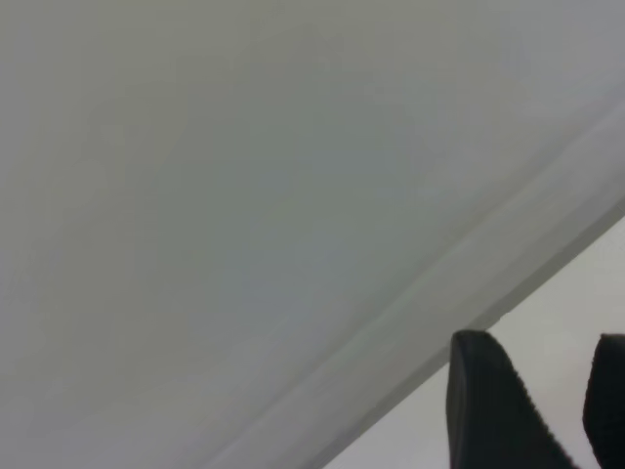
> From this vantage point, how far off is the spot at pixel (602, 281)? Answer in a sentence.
From the lens, the spot at pixel (602, 281) is about 21.2 inches away.
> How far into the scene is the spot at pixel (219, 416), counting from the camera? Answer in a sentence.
In camera coordinates, the spot at pixel (219, 416) has a depth of 20.5 inches.
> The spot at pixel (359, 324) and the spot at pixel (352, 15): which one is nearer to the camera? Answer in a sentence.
Between the spot at pixel (352, 15) and the spot at pixel (359, 324), the nearer to the camera turns out to be the spot at pixel (352, 15).
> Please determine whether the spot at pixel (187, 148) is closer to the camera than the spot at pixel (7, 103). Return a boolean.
false
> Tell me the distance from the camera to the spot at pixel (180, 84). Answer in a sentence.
The spot at pixel (180, 84) has a depth from the camera of 13.5 inches.
